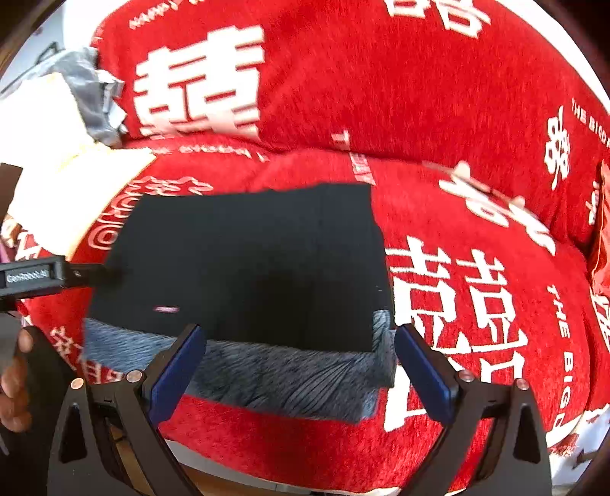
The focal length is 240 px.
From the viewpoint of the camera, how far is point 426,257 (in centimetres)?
24.6

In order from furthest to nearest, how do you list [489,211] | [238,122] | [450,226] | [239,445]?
[238,122], [489,211], [450,226], [239,445]

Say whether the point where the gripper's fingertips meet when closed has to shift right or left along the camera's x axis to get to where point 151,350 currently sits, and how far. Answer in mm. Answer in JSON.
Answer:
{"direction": "left", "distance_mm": 104}

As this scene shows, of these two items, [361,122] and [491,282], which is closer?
[491,282]

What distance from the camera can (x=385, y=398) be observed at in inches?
6.29

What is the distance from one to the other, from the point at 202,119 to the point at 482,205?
24.55 inches

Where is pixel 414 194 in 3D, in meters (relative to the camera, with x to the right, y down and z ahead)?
(0.187, -0.106, 0.338)

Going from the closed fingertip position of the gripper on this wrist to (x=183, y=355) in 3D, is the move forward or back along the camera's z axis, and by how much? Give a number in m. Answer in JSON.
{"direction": "back", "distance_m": 0.045}

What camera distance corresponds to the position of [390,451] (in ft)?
0.443

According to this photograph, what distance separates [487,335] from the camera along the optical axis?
0.182 m

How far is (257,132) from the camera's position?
1.465ft

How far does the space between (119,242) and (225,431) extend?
216 millimetres

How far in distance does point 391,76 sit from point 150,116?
1.831 feet

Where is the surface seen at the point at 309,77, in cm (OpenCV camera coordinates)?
(1.8, -34.0, 33.8)

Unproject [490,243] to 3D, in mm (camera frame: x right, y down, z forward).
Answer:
(293, -25, 271)

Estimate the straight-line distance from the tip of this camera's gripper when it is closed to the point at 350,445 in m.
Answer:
0.121

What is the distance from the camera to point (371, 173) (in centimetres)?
37.8

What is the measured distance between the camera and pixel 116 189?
1.024 ft

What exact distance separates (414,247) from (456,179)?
0.275 meters

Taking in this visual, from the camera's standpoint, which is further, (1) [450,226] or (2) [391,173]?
(2) [391,173]

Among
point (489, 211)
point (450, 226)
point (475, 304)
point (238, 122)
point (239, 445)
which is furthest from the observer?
point (238, 122)

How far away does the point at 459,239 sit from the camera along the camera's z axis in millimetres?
272

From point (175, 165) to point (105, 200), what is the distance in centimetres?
15.3

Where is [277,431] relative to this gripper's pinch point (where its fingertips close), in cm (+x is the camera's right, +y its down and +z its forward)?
(-1.9, 10.3, 2.4)

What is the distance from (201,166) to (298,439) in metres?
0.430

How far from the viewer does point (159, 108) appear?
1.333ft

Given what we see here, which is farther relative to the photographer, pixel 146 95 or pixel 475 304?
pixel 146 95
